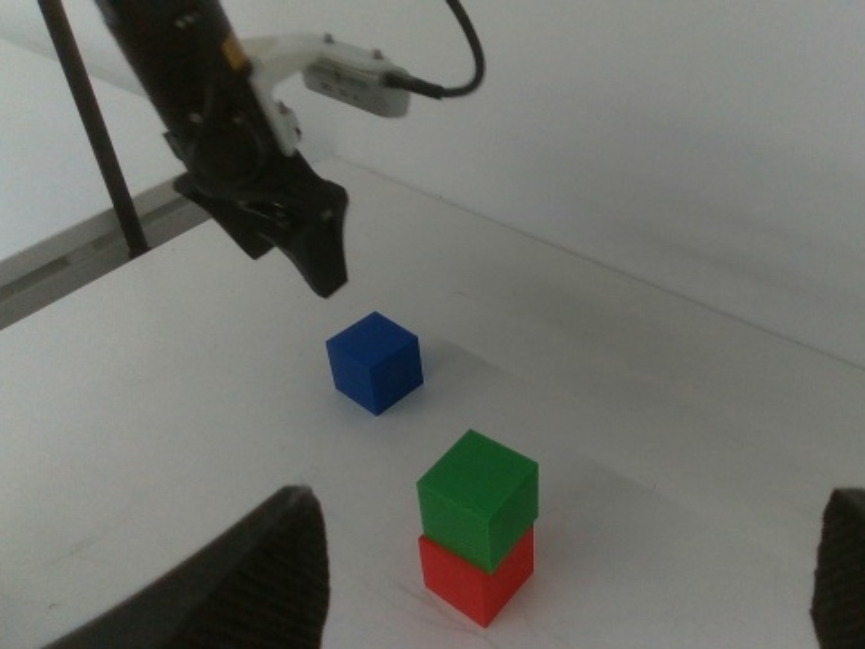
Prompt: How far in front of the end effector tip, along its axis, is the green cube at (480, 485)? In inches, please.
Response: 11.4 in.

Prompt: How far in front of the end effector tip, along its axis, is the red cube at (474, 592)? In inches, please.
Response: 11.8 in.

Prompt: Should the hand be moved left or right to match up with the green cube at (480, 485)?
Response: Left.

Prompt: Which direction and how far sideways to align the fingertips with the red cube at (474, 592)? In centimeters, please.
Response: Left by 4.3 cm.

